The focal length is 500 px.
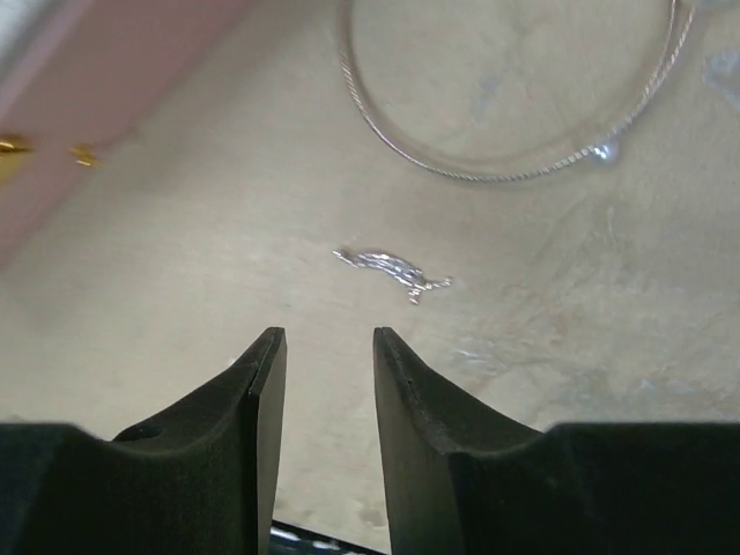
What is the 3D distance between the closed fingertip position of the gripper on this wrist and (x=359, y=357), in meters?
0.080

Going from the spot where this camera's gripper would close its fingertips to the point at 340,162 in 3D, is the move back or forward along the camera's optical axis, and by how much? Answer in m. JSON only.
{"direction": "forward", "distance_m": 0.048}

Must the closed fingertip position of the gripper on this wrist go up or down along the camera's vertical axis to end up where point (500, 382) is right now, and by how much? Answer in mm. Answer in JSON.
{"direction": "down", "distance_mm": 27}

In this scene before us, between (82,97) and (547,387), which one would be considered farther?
(547,387)

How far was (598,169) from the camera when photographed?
0.181 metres

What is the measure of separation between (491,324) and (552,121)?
80 millimetres

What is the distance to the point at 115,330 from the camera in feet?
0.816

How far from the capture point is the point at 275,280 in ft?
0.725

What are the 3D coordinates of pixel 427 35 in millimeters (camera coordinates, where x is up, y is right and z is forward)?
(84, 19, 176)

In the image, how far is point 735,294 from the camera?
187mm

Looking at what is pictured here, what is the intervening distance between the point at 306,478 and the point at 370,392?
0.067 meters

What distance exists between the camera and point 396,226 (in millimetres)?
202

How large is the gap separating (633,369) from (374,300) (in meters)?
0.106

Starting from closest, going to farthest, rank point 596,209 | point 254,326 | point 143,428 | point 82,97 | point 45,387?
point 143,428 < point 82,97 < point 596,209 < point 254,326 < point 45,387

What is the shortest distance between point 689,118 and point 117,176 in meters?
0.222

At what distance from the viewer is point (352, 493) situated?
0.839 ft

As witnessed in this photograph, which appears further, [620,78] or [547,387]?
[547,387]

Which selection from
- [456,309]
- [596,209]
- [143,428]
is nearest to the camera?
[143,428]

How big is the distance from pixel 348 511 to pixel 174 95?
21.7 centimetres

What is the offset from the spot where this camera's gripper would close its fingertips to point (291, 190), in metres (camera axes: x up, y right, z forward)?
(0.053, -0.020, 0.056)

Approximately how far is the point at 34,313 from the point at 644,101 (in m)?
0.294

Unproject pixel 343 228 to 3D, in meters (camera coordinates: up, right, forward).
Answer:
(0.020, -0.011, 0.206)

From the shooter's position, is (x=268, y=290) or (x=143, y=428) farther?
(x=268, y=290)

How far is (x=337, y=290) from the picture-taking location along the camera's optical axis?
217 millimetres

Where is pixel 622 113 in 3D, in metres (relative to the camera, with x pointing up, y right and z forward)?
(0.055, 0.084, 0.174)

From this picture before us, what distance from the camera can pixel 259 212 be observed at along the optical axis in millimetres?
211

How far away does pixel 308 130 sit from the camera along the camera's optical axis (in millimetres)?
195
